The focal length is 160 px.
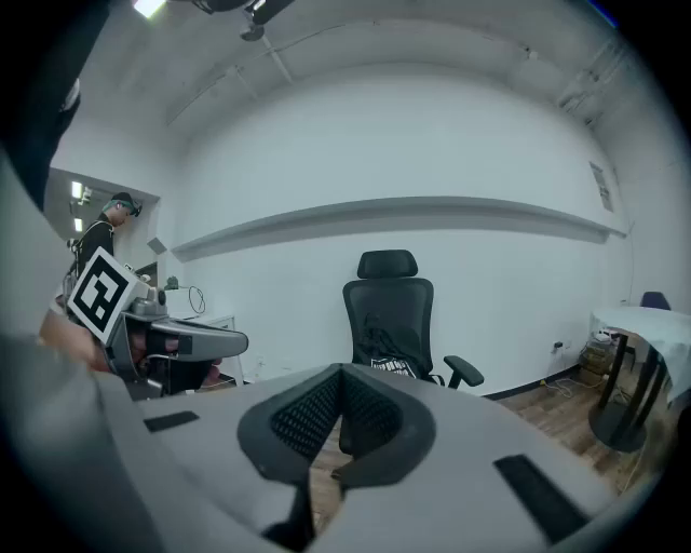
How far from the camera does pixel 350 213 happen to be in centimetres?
101.9

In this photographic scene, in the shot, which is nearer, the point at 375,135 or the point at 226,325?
the point at 375,135

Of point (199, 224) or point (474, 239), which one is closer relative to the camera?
point (474, 239)

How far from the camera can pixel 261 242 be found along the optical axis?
115.2 centimetres

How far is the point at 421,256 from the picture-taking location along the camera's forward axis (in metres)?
0.937

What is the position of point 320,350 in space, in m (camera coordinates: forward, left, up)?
(1.057, 0.183, -0.498)

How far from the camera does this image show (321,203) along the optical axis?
0.894 m

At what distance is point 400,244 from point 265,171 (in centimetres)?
106.3

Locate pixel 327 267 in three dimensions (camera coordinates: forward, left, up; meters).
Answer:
(1.050, 0.124, 0.069)

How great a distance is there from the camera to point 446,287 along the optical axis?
35.58 inches

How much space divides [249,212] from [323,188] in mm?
545

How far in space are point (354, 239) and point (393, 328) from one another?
1.924 ft

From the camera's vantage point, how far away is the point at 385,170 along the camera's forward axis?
0.826m

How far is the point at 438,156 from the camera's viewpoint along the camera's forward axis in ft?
2.518

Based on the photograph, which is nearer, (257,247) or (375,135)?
(375,135)

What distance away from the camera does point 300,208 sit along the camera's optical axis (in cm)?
91.7

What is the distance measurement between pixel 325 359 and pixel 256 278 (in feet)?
2.588
